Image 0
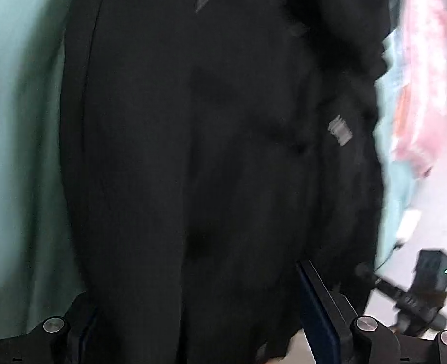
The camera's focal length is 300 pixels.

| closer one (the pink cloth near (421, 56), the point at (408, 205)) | pink cloth near (421, 56) |
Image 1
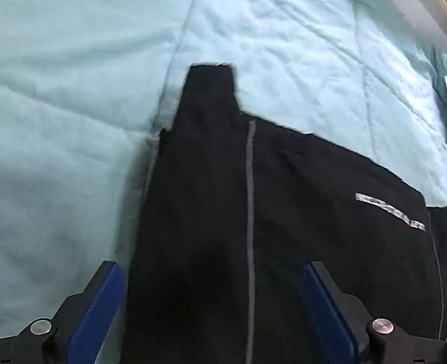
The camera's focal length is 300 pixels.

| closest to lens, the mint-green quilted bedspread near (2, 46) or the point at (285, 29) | mint-green quilted bedspread near (2, 46) |
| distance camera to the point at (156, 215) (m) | 0.22 |
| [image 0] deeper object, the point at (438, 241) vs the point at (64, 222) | point at (438, 241) |
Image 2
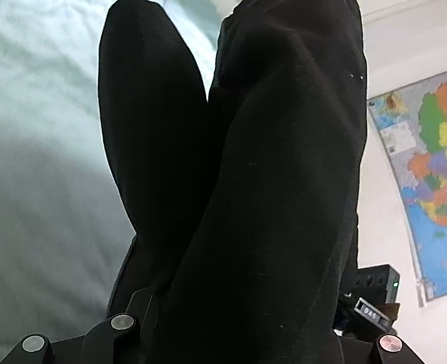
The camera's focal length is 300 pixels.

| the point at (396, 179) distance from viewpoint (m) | 1.05 |
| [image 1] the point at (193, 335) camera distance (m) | 0.20 |
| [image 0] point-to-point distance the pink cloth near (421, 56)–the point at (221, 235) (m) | 0.95 |
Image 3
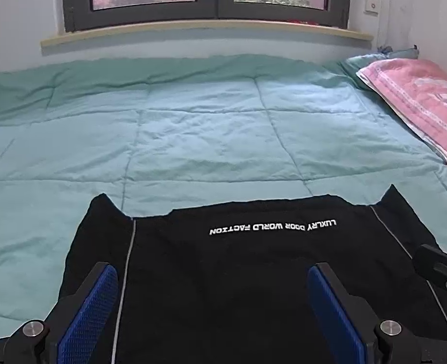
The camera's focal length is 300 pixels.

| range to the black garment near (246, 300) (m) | 0.30 |
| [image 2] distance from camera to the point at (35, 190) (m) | 0.29 |
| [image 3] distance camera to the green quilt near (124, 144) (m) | 0.71 |
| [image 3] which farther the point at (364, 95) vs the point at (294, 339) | point at (364, 95) |
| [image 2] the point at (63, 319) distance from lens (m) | 0.27 |
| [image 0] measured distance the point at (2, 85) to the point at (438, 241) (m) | 1.25 |
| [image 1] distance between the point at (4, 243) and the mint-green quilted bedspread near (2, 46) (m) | 0.19 |
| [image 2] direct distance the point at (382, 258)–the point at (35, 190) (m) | 1.13 |
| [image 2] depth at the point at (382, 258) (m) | 1.02 |
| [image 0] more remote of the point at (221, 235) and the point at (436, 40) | point at (436, 40) |
